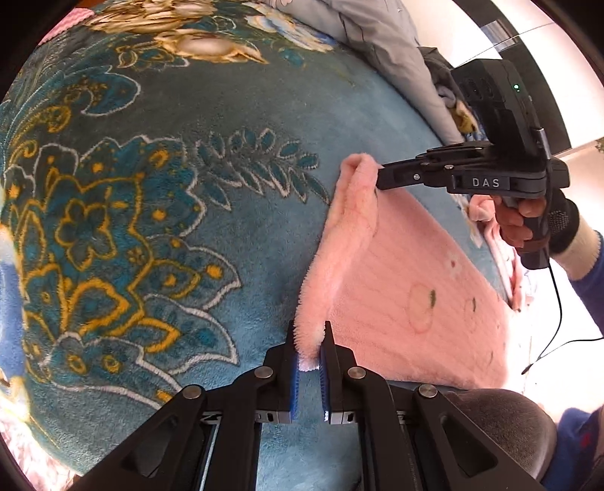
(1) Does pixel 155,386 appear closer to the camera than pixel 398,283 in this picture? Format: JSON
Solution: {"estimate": true}
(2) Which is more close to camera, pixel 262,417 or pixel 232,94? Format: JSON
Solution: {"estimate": "pixel 262,417"}
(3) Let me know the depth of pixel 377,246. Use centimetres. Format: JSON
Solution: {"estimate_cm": 16.9}
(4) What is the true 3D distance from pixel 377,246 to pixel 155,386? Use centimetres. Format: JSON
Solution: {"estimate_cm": 16.9}
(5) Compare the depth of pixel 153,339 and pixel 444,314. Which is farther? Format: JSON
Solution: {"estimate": "pixel 444,314"}
